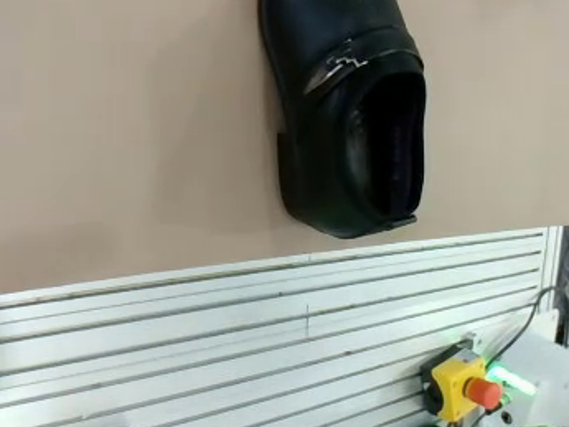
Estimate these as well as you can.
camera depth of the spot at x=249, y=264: 0.617 m
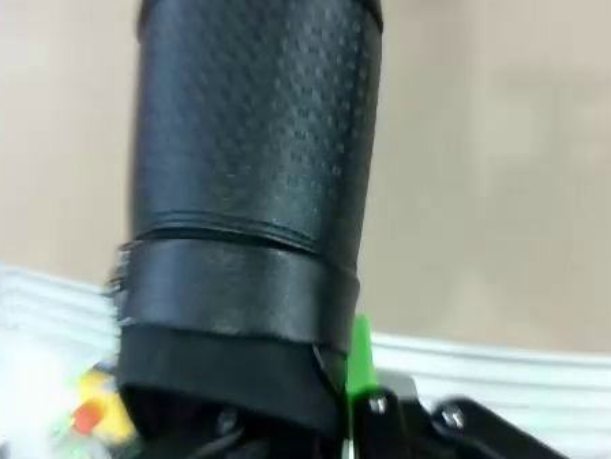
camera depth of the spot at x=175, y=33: 0.110 m
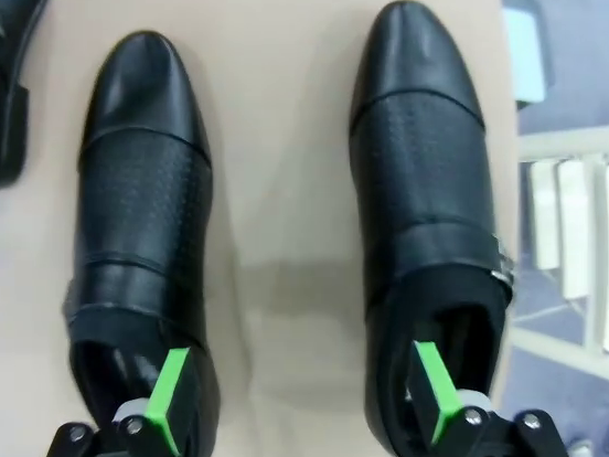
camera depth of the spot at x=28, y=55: 0.233 m
